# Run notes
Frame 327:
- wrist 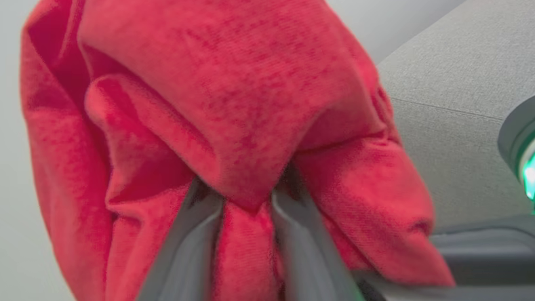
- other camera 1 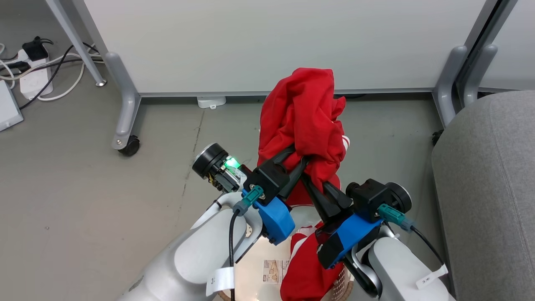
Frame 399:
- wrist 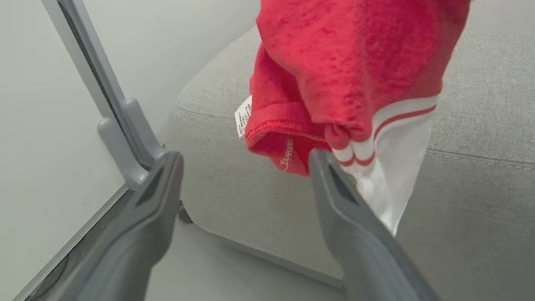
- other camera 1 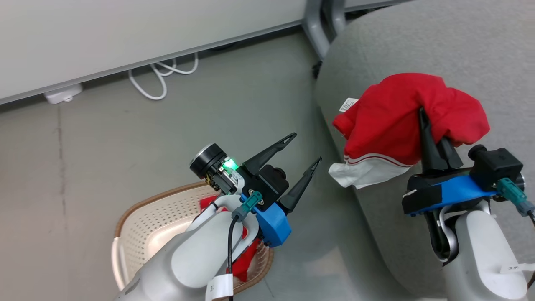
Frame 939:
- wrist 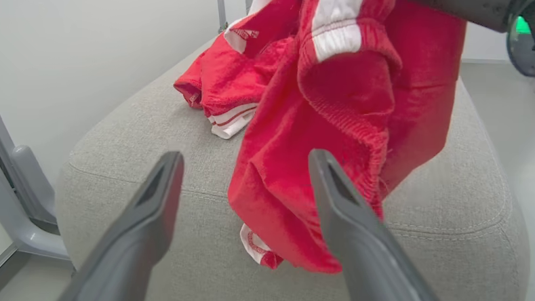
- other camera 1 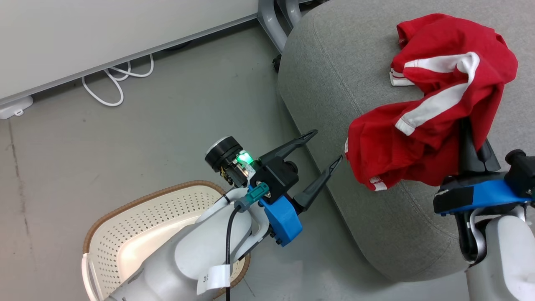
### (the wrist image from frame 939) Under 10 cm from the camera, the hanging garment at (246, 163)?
No

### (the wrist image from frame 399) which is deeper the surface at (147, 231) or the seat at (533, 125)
The seat at (533, 125) is farther.

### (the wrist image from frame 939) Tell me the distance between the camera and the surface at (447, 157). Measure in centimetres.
Estimated at 33.8 cm.

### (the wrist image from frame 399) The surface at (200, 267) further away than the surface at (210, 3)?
No

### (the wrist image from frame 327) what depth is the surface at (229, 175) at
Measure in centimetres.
I'd say 7.8 cm.

